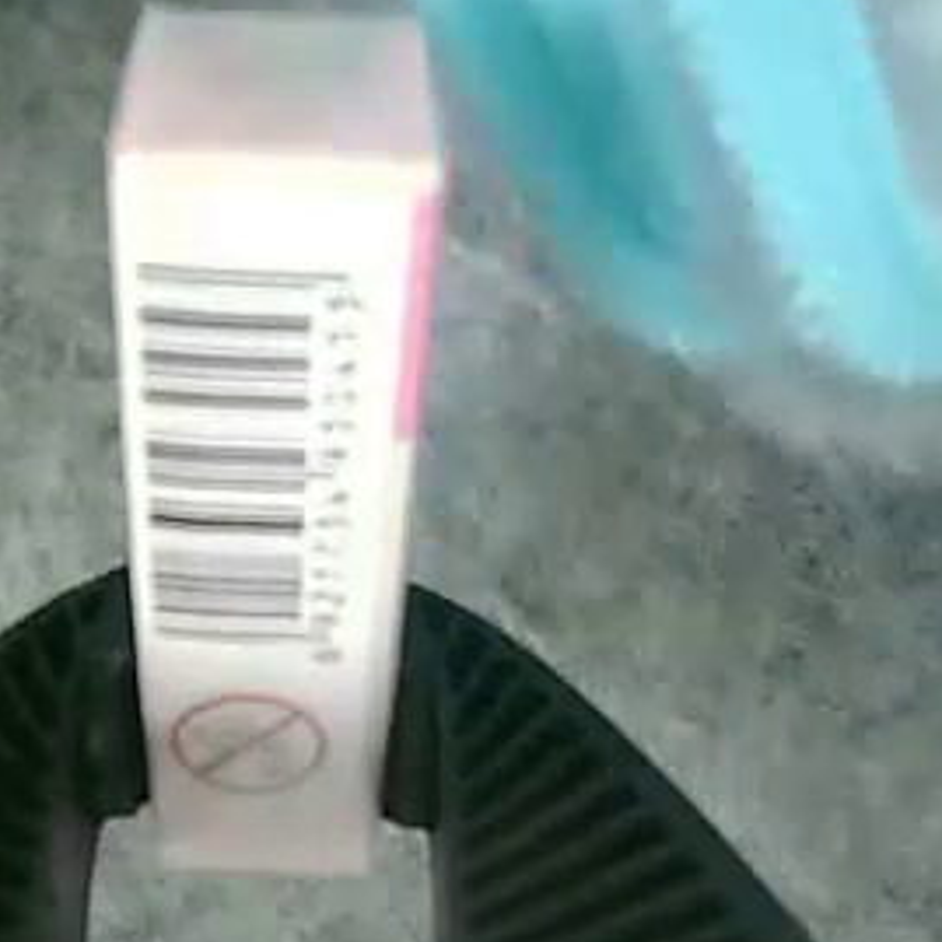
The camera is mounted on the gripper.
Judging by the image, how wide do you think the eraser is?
19 mm
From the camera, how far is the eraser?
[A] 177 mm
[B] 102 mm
[B]
